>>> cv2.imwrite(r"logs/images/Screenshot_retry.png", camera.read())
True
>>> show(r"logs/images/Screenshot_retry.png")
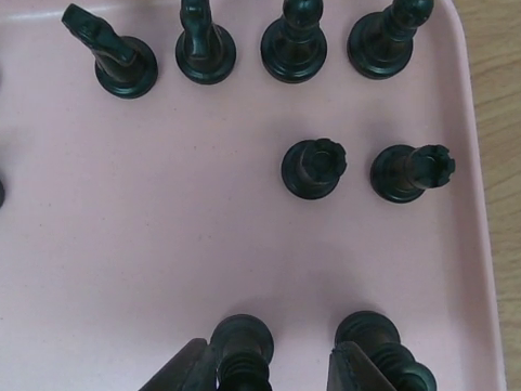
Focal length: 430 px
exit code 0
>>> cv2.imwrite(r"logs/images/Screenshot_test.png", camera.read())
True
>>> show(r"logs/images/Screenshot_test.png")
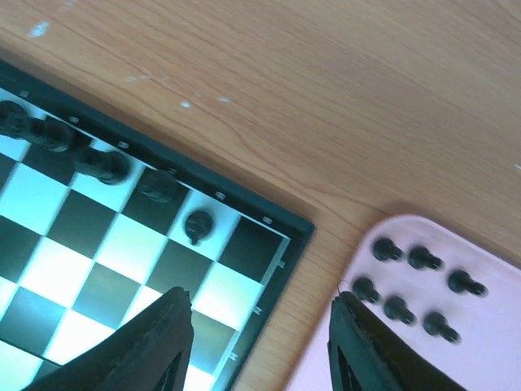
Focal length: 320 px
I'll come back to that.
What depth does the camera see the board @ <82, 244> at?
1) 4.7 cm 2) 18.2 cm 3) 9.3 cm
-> 2
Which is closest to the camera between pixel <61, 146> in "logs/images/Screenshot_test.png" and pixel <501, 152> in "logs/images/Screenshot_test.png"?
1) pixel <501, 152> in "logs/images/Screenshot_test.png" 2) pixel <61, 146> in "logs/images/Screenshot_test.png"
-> 2
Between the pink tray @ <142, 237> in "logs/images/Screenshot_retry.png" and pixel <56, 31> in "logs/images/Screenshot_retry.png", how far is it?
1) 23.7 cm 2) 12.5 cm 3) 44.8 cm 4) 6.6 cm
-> 4
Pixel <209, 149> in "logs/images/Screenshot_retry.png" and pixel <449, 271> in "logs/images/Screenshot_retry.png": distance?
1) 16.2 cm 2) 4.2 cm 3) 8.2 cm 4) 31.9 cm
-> 3
